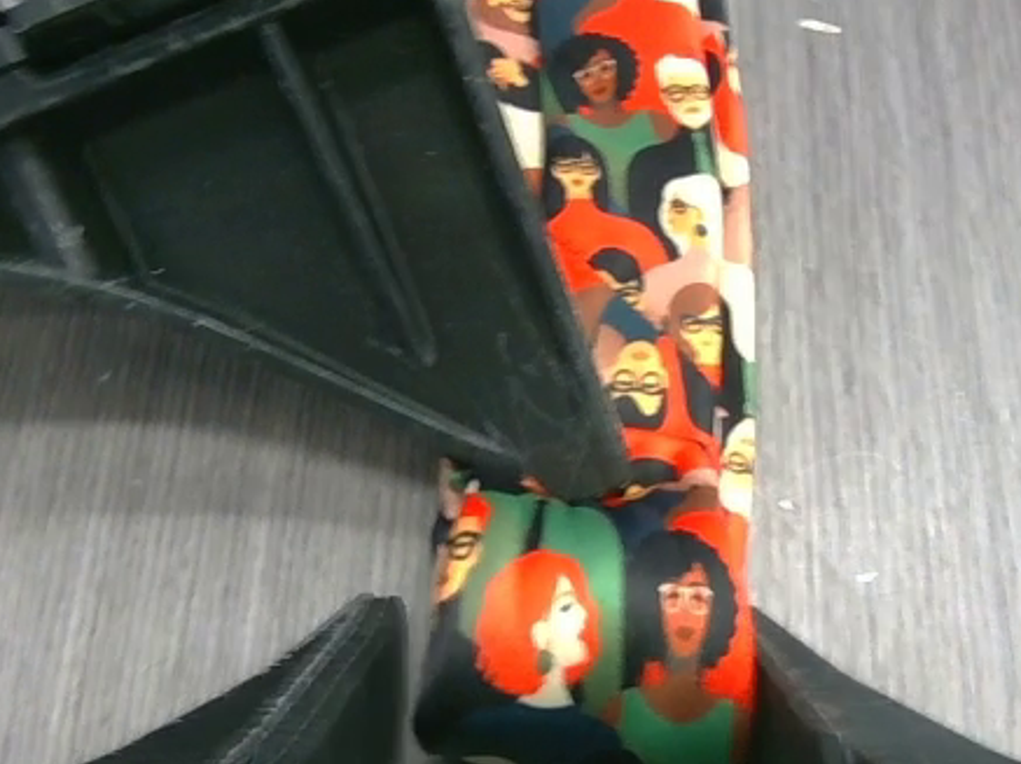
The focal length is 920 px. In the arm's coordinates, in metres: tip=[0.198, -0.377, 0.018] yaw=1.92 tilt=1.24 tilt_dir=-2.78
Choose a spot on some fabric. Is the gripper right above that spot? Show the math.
Fabric: pixel (592, 646)
Going straight down, the gripper lands at: (561, 624)
Error right in the picture ≈ 0.005 m
Error up in the picture ≈ -0.009 m
Picture right, in the arm's axes = (cos(yaw), sin(yaw)) = (cos(1.92), sin(1.92)) = (-0.342, 0.940)
Picture up, in the arm's axes = (-sin(yaw), cos(yaw)) = (-0.940, -0.342)
Move = error right · picture right + error up · picture up = 0.005 · (-0.342, 0.940) + (-0.009) · (-0.940, -0.342) = (0.007, 0.008) m
New position = tip + move = (0.198, -0.377) + (0.007, 0.008) = (0.205, -0.369) m
Length of the move = √(0.007² + 0.008²) = 0.011 m
Lined up (within 0.02 m)? 0.011 < 0.02, so yes
